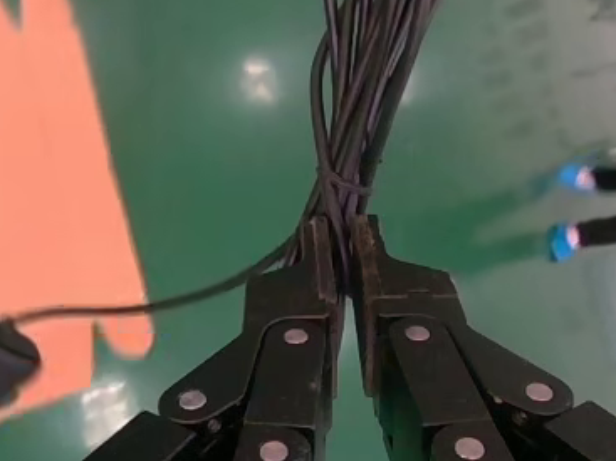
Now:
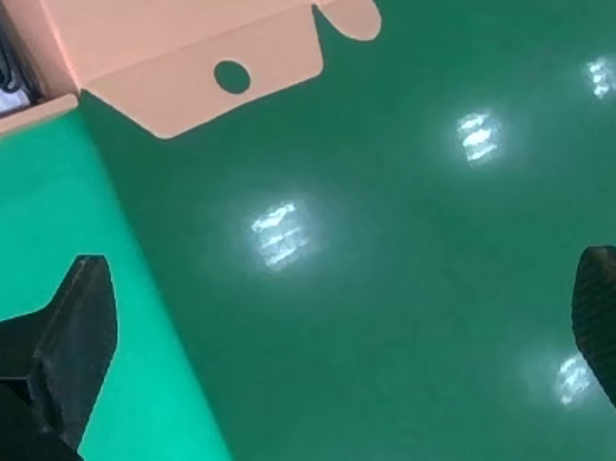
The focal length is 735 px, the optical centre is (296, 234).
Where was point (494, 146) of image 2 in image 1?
hidden
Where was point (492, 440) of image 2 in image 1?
out of view
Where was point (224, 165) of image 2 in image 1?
out of view
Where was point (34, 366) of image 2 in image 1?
on the gripper
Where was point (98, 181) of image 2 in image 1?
out of view
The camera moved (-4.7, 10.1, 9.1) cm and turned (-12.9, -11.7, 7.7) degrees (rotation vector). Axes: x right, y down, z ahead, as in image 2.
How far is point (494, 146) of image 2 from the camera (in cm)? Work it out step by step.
Same point in image 1: hidden, so can't triangulate
Depth by eye: about 68.2 cm
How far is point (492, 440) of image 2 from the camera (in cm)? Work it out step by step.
Same point in image 1: out of view, so can't triangulate
Depth by eye: about 63.4 cm
